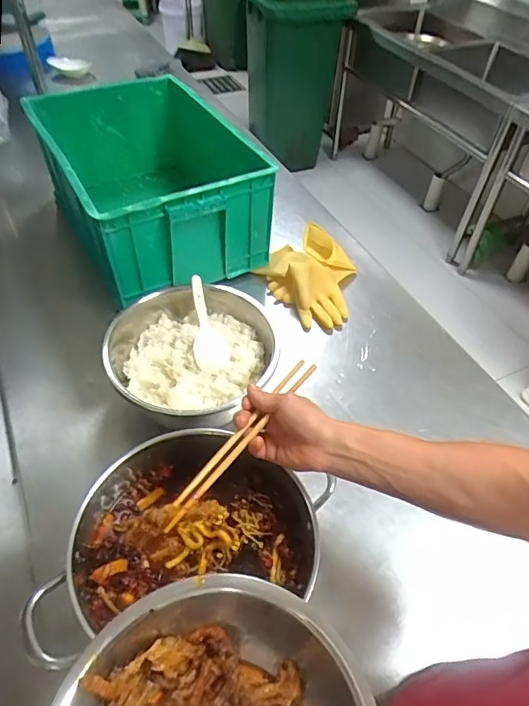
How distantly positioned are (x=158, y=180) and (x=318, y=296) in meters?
0.60

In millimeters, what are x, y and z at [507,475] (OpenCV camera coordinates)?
(224, 113, 447)

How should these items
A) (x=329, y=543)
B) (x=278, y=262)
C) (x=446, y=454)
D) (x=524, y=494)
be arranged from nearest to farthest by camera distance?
(x=524, y=494) → (x=446, y=454) → (x=329, y=543) → (x=278, y=262)

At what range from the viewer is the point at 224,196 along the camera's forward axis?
2.882ft

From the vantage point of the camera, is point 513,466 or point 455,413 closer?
point 513,466

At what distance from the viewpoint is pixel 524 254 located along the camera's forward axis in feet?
8.48

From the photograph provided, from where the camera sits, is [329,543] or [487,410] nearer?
[329,543]

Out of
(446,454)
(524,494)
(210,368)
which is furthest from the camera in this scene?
(210,368)

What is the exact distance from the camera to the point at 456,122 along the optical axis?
2450 millimetres

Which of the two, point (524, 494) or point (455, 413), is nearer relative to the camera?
point (524, 494)

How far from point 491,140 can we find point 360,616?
2574 mm

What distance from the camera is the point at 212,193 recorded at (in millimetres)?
863

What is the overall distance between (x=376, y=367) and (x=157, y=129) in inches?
32.86

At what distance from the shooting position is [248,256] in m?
1.03

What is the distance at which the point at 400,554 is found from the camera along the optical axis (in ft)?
2.18

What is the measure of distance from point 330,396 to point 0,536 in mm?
545

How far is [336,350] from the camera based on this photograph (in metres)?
0.92

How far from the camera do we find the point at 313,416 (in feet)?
1.72

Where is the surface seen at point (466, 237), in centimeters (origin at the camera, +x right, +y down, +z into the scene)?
(110.3, -62.7, 263.9)

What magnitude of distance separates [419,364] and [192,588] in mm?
606

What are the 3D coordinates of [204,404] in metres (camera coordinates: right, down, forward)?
(-0.094, 0.080, 0.759)

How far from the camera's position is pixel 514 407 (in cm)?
85.2

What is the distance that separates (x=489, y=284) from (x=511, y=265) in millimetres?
164
